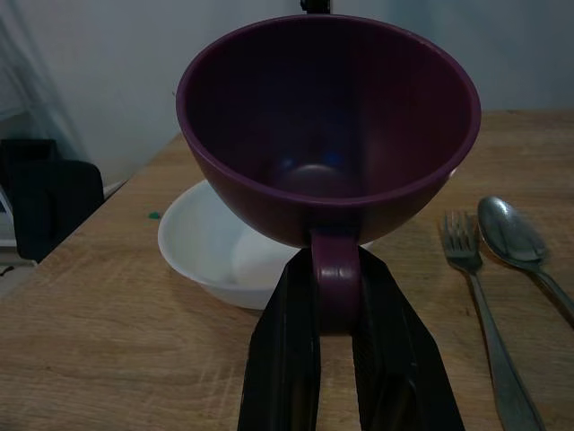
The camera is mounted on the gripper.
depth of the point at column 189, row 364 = 199 millimeters.
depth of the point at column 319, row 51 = 143 millimeters.
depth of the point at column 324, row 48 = 142 millimeters.
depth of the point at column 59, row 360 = 211 millimeters.
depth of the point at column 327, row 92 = 154 millimeters.
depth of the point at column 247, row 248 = 273 millimeters.
